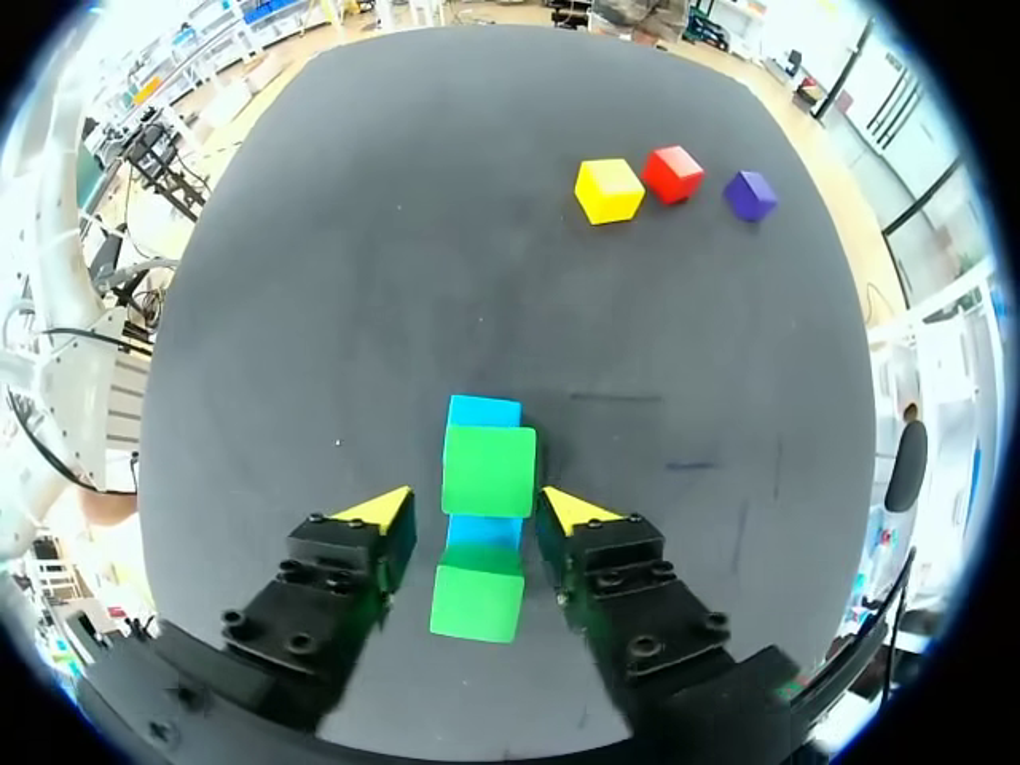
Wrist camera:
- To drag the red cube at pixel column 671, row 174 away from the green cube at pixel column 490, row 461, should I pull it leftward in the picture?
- No
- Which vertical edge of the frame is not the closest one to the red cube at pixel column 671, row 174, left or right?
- Left
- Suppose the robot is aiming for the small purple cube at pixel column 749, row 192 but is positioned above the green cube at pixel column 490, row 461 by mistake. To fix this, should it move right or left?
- Right
